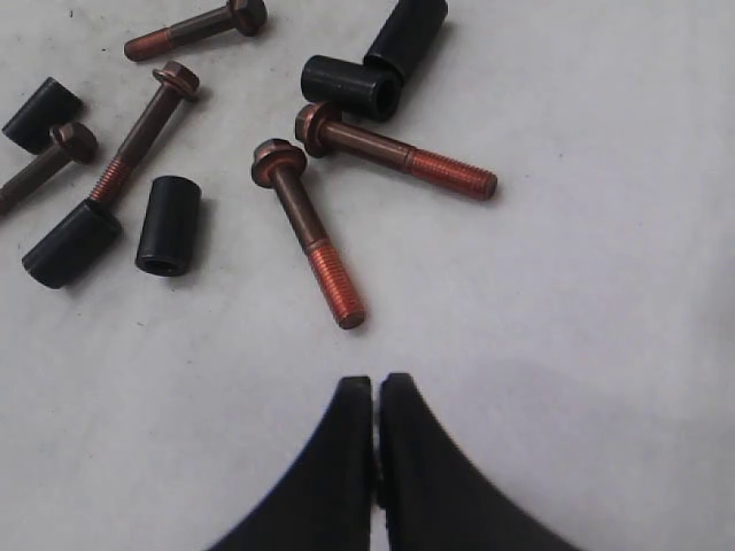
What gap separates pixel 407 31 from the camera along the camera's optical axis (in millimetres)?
199

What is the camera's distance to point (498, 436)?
0.148 m

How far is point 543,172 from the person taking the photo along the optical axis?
6.89 inches

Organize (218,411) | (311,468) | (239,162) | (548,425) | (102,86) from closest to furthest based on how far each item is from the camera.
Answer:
(311,468)
(548,425)
(218,411)
(239,162)
(102,86)

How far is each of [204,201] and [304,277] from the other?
0.057 m

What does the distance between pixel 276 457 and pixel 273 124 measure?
0.124m

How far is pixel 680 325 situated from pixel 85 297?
0.200 metres

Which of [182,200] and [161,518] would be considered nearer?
[161,518]

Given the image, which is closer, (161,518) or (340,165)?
(161,518)

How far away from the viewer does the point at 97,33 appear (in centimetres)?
28.6

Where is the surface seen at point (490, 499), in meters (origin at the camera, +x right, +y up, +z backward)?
(0.015, -0.032, -0.073)

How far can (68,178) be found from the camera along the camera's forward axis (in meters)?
0.247

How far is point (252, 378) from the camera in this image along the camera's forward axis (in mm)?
179

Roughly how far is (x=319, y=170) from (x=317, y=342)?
6.4 cm

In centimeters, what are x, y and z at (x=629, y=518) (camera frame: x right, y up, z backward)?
(6.0, -6.2, -13.2)

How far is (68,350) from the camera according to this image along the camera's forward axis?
20.7 cm

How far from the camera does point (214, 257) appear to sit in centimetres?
20.3

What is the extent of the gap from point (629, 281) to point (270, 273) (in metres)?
0.112

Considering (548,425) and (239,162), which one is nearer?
(548,425)

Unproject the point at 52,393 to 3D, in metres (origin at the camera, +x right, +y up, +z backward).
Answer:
(-0.114, -0.050, -0.201)

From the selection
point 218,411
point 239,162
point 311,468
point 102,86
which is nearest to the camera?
point 311,468

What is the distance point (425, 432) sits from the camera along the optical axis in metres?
0.090

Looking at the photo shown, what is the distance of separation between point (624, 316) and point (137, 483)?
0.500 ft
